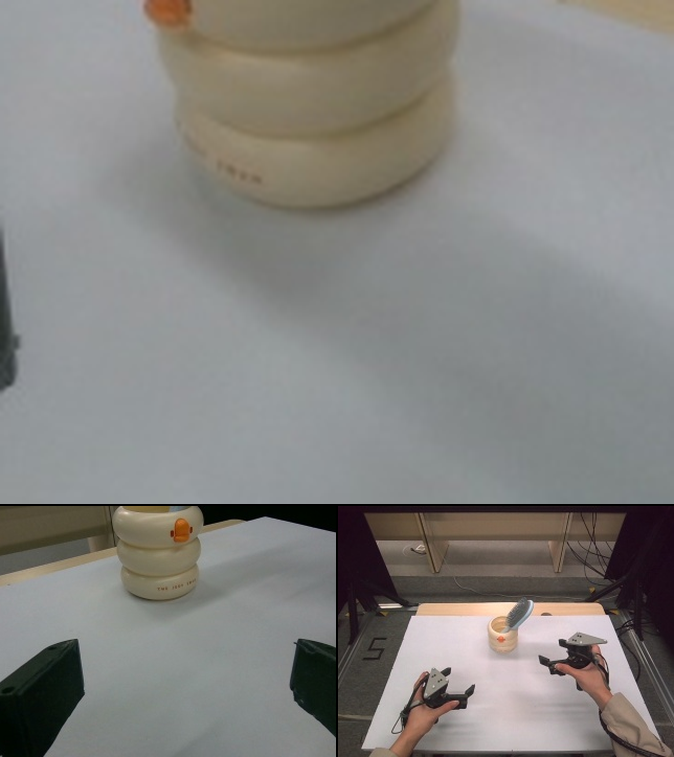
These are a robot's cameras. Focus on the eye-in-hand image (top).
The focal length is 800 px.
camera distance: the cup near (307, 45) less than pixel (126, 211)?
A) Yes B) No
A) Yes
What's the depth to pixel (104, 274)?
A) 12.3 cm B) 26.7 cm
B) 26.7 cm
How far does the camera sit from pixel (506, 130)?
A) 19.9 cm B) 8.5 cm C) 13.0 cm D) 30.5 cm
D) 30.5 cm
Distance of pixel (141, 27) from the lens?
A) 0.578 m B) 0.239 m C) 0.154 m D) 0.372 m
D) 0.372 m
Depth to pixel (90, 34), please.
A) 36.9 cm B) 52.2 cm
A) 36.9 cm
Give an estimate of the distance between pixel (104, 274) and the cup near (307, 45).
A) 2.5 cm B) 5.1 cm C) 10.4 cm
C) 10.4 cm
